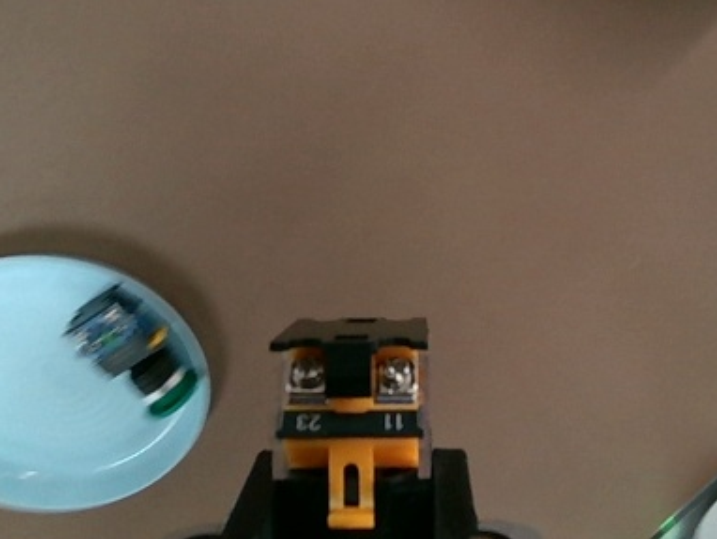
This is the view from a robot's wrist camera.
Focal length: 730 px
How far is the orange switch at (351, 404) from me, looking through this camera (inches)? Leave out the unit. 5.5
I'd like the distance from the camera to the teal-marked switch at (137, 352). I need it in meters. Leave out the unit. 0.431
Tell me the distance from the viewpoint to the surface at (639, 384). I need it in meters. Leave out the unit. 0.525
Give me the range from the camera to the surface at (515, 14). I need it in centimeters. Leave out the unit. 38.9
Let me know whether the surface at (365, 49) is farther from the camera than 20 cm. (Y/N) Y
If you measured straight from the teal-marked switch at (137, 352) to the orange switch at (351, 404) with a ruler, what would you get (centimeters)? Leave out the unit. 31.7
